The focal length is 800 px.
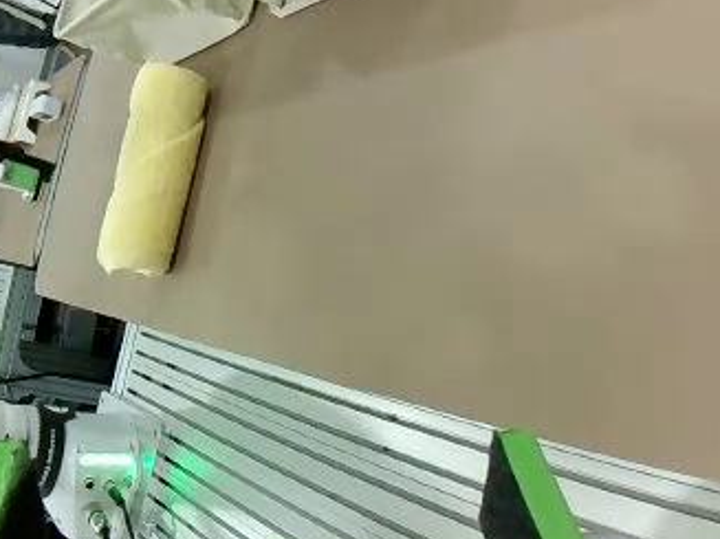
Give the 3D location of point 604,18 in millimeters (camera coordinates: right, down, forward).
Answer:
(141, -141, 427)

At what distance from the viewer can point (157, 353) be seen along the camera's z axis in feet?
3.598

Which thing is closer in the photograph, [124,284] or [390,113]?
[390,113]

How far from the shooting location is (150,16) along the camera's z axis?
0.805 metres

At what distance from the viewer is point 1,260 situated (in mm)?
2118

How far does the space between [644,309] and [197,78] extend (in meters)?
0.558

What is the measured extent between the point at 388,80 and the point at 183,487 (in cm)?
60.8

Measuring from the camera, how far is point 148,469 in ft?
3.343

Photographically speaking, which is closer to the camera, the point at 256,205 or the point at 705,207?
the point at 705,207

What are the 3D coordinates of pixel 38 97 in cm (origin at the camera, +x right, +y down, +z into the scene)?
(-89.4, -48.5, 208.8)

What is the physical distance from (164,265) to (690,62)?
1.809ft

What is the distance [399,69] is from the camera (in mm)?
569

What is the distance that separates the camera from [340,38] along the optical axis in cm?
64.3

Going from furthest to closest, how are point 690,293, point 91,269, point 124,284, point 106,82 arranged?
1. point 106,82
2. point 91,269
3. point 124,284
4. point 690,293

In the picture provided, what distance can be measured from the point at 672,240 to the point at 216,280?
44.1cm

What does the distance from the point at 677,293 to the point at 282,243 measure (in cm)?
35.1

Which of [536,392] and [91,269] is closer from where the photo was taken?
[536,392]

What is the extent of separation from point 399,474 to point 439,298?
0.249 meters

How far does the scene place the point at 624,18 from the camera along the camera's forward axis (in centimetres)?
41.7

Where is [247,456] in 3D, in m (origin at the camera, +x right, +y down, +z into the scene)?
(-0.122, 0.208, 0.866)

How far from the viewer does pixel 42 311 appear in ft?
6.975

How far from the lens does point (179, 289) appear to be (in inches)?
30.08

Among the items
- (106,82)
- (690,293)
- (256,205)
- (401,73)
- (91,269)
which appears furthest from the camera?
(106,82)
